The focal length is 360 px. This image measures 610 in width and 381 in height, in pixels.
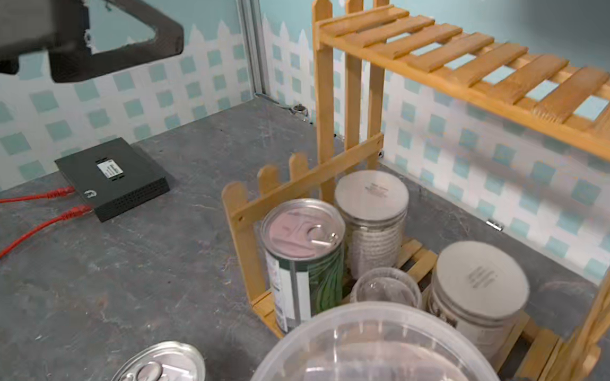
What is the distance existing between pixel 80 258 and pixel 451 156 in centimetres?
55.0

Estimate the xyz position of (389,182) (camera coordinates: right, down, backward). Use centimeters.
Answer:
(10.0, -0.9, -40.8)

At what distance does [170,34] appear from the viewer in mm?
229

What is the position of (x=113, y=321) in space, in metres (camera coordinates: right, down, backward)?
(-0.208, 0.140, -0.446)

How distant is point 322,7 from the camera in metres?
0.312

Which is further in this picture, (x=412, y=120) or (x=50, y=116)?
(x=50, y=116)

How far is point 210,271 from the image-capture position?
490 mm

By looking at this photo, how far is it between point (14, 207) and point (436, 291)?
0.612 m

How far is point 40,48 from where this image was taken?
143mm

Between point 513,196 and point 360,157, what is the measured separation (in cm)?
27.3

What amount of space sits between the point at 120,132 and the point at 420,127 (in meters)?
0.571

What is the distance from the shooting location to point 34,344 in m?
0.435

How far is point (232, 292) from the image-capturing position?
0.461m

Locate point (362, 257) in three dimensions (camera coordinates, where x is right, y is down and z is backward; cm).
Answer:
(6.7, 7.1, -40.1)

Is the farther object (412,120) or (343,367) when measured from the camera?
(412,120)

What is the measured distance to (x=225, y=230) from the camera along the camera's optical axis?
1.789ft

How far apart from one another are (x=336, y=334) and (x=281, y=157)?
23.26 inches

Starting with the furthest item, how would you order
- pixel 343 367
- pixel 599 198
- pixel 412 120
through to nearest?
pixel 412 120 > pixel 599 198 > pixel 343 367

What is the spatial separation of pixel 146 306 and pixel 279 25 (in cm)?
57.4

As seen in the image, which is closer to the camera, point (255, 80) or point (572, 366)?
point (572, 366)

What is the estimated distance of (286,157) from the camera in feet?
2.235

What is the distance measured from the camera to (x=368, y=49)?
27.9 centimetres

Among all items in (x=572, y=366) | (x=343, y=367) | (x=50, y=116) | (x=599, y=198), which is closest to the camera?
(x=343, y=367)
